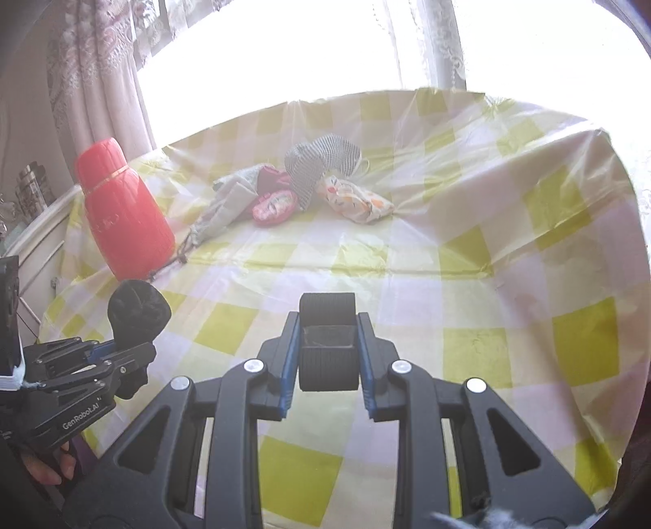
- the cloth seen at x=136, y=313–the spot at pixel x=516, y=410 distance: 286 mm
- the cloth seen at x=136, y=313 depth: 145 mm
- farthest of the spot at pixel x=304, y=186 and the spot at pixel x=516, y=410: the spot at pixel x=304, y=186
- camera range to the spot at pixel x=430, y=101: 362 mm
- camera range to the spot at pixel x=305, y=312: 116 mm
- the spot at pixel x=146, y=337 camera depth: 151 mm
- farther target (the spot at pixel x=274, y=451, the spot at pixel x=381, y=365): the spot at pixel x=274, y=451
